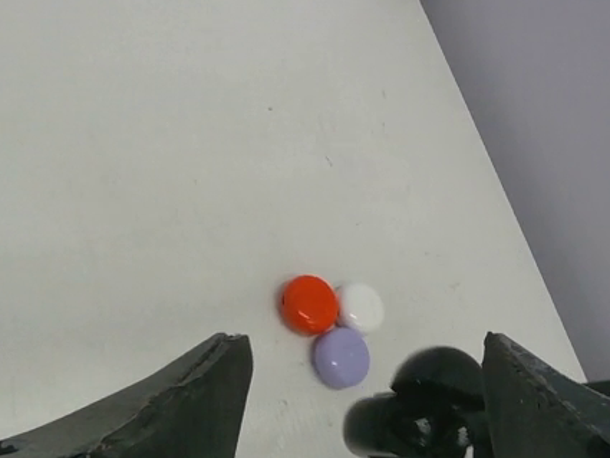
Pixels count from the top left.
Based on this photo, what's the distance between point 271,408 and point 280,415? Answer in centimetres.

0.9

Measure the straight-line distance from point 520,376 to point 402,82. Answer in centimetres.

62.4

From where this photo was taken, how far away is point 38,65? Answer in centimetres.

42.6

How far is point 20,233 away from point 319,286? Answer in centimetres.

21.2

